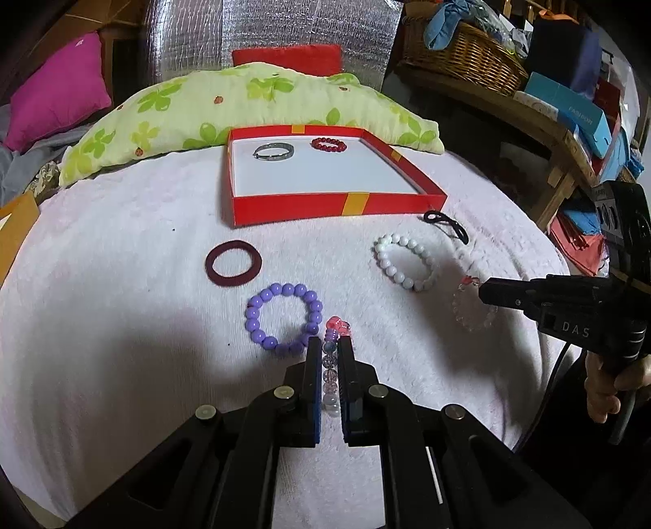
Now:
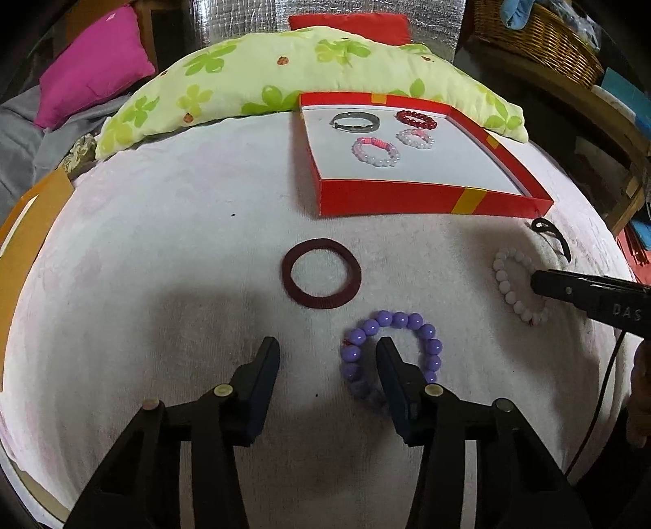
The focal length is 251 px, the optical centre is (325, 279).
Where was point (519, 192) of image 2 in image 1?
[415, 192]
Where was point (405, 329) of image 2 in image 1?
[294, 296]
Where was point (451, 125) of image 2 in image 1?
[363, 146]
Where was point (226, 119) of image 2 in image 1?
[170, 153]
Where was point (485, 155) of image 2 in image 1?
[390, 168]
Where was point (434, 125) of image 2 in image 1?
[344, 148]
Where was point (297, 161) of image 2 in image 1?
[223, 185]
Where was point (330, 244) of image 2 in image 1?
[241, 244]
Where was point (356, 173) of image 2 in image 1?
[263, 191]
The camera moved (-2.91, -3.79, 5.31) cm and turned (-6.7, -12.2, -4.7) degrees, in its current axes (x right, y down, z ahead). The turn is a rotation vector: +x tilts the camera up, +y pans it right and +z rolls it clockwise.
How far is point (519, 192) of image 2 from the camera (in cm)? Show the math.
Same point in image 1: (415, 192)
Lens distortion: too large to triangulate
Depth ≈ 22.6 cm
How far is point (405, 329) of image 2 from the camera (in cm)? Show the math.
Same point in image 1: (294, 296)
Lens distortion: small
With the camera's turn undone = (294, 296) rotated by (6.7, 12.2, 4.7) degrees = (348, 266)
Disparity in y = 266 - 329 = -63 px
Pixels from centre = 266 - 279 = -13 px
Depth = (focal length × move down - pixels from centre × move ahead) / disparity = (251 × (-3.79) - (-13) × 5.31) / (-63) = (-951.29 - (-69.03)) / (-63) = -882.26 / (-63) = 14.0 cm
